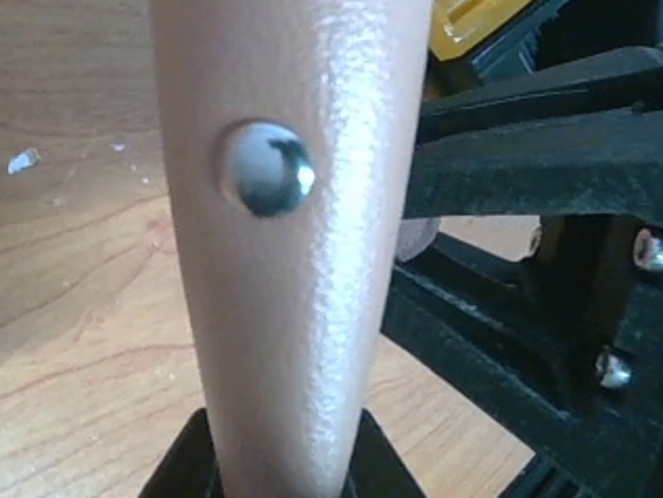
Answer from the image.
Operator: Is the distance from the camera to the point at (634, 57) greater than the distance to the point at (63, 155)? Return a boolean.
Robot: False
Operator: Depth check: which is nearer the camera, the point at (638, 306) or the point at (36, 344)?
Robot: point at (638, 306)
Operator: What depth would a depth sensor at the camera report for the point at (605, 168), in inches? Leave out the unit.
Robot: 4.9
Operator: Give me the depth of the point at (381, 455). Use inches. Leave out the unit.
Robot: 3.2
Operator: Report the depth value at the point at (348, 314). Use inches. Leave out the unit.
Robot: 2.5
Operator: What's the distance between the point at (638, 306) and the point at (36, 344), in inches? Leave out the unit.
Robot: 4.9
